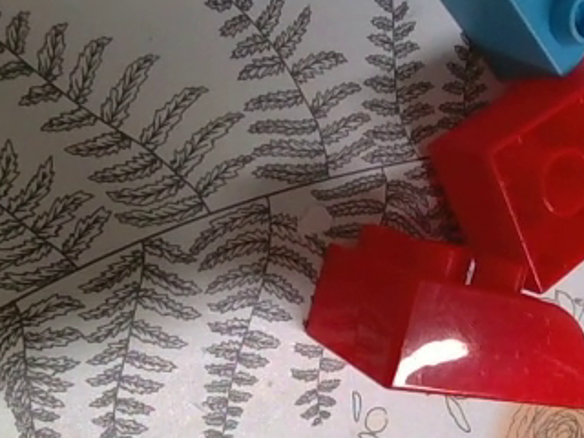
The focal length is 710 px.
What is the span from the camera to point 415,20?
5.55 inches

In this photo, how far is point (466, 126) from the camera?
138 mm

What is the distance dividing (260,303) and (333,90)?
0.043 metres

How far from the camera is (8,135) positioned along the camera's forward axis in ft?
0.377

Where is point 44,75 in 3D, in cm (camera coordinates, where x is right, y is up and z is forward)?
(-3.9, 2.3, 11.6)

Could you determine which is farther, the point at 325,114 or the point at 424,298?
the point at 325,114

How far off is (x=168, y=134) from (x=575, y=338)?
82mm

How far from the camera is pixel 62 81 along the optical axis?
117mm

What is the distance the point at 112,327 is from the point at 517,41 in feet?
0.301

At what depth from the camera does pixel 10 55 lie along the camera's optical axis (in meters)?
0.113

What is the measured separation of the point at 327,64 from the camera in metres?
0.135

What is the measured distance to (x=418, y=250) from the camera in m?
0.121

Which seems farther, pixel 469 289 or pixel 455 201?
pixel 455 201

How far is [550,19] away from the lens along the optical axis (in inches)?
5.15

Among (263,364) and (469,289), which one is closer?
(469,289)

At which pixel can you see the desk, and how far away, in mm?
(6,274), 118 mm

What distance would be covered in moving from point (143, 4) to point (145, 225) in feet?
0.121

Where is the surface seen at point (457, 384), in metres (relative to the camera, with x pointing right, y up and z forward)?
(0.028, -0.028, 0.118)
